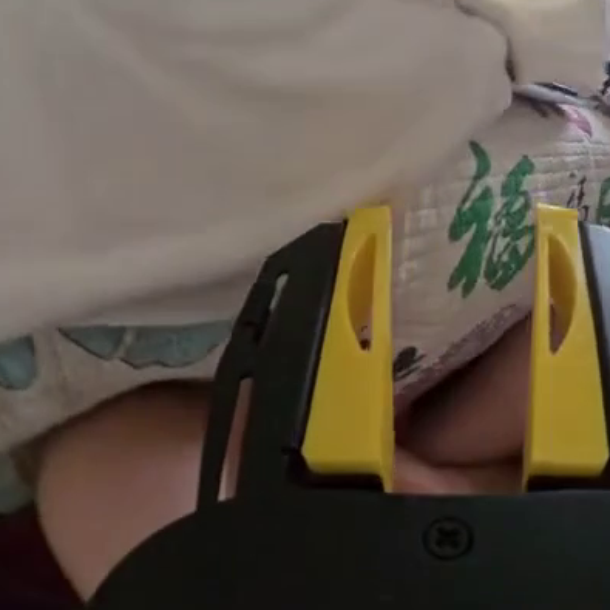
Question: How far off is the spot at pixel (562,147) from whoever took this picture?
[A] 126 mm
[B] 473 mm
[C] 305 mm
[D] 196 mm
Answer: B

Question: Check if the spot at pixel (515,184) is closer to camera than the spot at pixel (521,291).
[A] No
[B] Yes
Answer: B

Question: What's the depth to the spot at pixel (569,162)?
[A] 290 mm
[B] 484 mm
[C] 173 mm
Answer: B

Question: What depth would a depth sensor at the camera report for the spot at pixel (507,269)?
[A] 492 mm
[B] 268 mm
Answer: A

